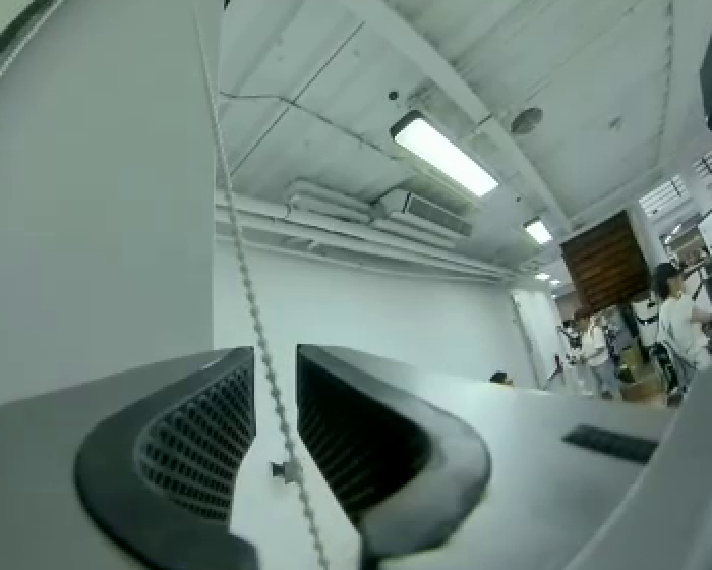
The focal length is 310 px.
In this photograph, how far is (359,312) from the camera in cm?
282.7

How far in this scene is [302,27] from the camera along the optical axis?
1.00m

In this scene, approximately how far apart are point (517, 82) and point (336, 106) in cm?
117.4

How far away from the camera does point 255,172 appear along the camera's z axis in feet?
6.12

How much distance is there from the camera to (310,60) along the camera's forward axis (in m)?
1.17

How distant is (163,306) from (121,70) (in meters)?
0.25

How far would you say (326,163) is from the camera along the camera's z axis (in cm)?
197.4

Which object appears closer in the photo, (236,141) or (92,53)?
(92,53)

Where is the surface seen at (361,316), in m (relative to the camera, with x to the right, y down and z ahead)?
(0.047, 0.281, 2.828)

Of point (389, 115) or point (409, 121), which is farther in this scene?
point (389, 115)

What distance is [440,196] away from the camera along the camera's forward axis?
9.172 ft

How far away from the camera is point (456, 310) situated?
406.5cm

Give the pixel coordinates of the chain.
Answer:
(259, 334)

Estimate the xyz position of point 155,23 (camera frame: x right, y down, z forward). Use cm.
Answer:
(-24.2, -32.0, 23.6)

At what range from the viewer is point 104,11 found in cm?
18.1

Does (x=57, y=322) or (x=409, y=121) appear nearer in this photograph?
(x=57, y=322)

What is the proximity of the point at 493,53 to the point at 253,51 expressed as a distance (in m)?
1.30

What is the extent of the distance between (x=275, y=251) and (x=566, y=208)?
155.65 inches
